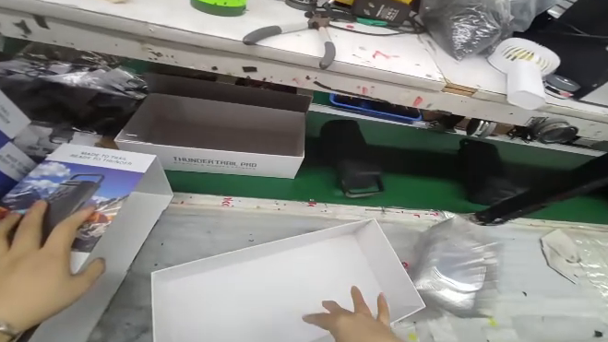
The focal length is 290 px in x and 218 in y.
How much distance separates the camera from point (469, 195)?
0.781 meters

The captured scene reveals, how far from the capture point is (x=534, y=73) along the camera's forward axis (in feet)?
1.080

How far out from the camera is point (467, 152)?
84.0cm

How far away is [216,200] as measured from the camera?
658 mm

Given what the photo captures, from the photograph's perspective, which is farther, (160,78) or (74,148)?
(160,78)

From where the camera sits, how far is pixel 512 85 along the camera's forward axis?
1.024 feet

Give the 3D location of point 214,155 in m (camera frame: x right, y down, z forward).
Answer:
(-0.184, -0.048, 0.639)

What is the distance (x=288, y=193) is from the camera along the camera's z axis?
0.699 metres

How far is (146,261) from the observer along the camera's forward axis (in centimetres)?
55.9

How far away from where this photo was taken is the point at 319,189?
0.711m

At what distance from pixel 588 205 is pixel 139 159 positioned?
126.5 centimetres

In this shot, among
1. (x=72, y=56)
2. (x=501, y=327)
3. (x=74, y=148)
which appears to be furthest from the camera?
(x=72, y=56)

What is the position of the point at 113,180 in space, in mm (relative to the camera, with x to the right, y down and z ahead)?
(-259, 13, 443)

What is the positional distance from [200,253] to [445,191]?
0.610 m

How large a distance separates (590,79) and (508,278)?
0.586 m

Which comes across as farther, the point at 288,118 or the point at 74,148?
the point at 288,118

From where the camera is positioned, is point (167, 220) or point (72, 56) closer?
point (167, 220)

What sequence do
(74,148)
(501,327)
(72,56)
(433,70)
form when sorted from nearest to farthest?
(433,70) < (74,148) < (501,327) < (72,56)

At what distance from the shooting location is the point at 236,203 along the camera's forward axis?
657mm

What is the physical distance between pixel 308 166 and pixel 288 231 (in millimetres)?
225

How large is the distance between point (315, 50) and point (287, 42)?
0.033 m

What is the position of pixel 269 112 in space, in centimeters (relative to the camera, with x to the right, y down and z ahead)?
(-8.1, -19.1, 70.7)

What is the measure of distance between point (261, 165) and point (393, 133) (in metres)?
0.417
